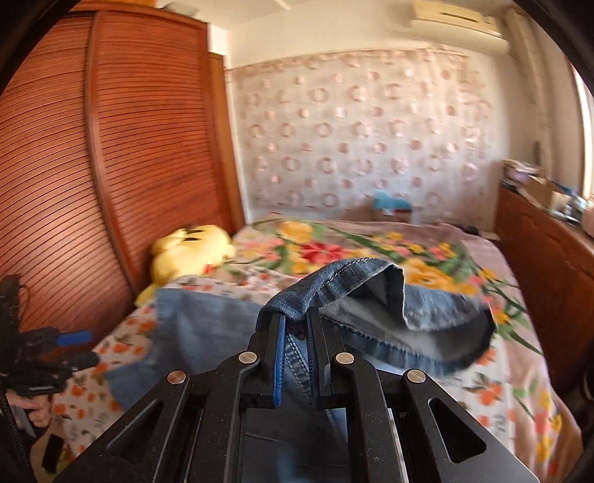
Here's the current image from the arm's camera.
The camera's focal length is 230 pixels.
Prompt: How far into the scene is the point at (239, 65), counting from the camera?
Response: about 1.71 metres

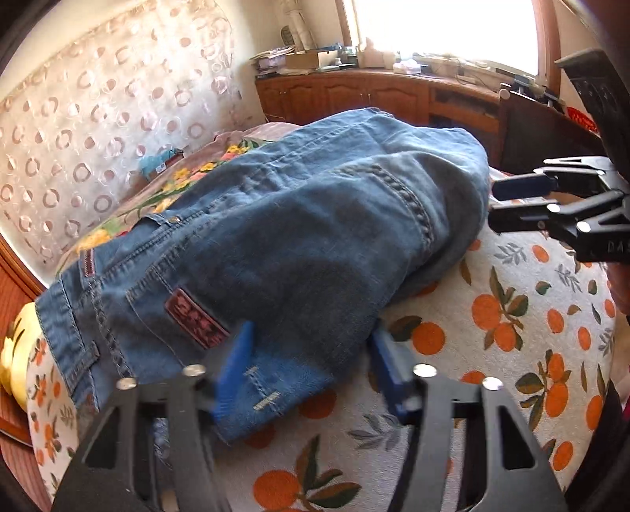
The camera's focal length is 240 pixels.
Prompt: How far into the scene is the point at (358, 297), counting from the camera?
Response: about 0.11 metres

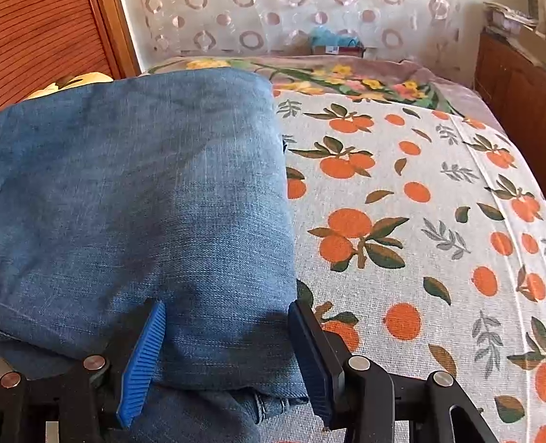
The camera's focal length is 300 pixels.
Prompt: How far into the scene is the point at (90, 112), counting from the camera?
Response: about 0.21 metres

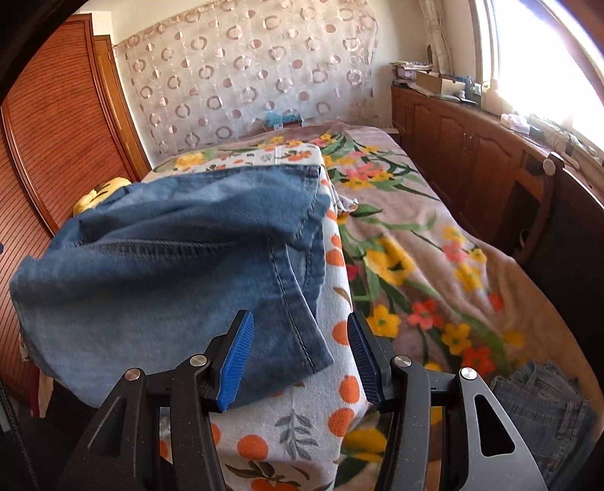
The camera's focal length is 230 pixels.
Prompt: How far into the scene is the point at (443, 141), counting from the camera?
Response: about 1.12 metres

